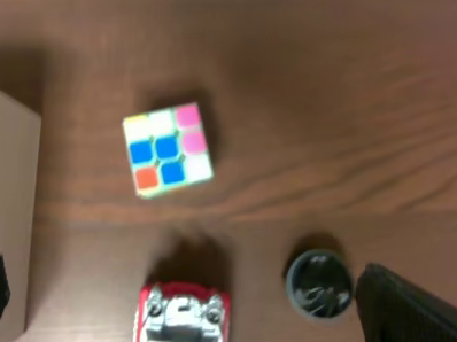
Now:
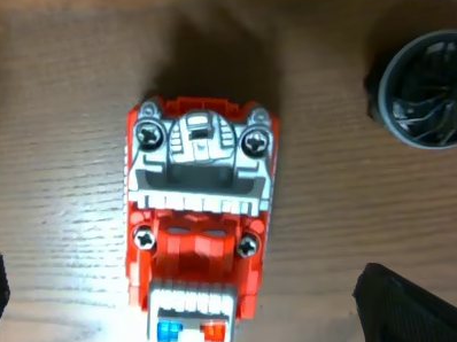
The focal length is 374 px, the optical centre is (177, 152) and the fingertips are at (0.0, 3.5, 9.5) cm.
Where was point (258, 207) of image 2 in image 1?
out of view
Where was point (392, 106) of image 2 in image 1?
[295, 292]
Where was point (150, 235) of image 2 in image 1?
out of view
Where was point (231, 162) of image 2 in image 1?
[200, 326]
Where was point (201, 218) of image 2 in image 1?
out of view
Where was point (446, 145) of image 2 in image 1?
[328, 318]
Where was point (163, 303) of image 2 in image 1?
out of view
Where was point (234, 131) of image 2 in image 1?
[202, 307]
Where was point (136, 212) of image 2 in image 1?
out of view
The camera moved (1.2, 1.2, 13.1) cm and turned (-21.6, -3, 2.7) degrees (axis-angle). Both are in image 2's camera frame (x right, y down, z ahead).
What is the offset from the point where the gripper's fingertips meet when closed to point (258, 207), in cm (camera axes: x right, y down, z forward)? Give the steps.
Match in image 1: out of view, so can't triangulate
Depth ≈ 14.0 cm
Right of the camera = (x - centre x) * depth / focal length = (258 - 177) * 14.0 / 374 = 3.0 cm
Down from the camera = (y - centre y) * depth / focal length = (207 - 152) * 14.0 / 374 = 2.1 cm
Offset = (right, down, depth) - fingertips = (3.0, 2.1, 14.0) - (0.0, 3.5, 9.5) = (3.0, -1.4, 4.5) cm
Between the fingers? no
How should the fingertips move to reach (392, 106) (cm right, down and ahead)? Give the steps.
Match in image 1: (295, 292)
Lens distortion: small
With the camera's turn undone = (295, 292) rotated by (21.6, 3, -2.7) degrees = (312, 140)
Disparity in x = 312 - 392 = -80 px
Pixels from centre = 312 - 177 = 135 px
Depth = (focal length * move right - pixels from centre * move ahead) / disparity = (374 * 1.2 - 135 * 13.1) / (-80) = (448.8 - 1768.5) / (-80) = -1319.7 / (-80) = 16.5 cm
Right of the camera = (x - centre x) * depth / focal length = (392 - 177) * 16.5 / 374 = 9.5 cm
Down from the camera = (y - centre y) * depth / focal length = (106 - 152) * 16.5 / 374 = -2.0 cm
Offset = (right, down, depth) - fingertips = (9.5, -2.0, 16.5) - (0.0, 3.5, 9.5) = (9.5, -5.5, 7.0) cm
Between the fingers? no
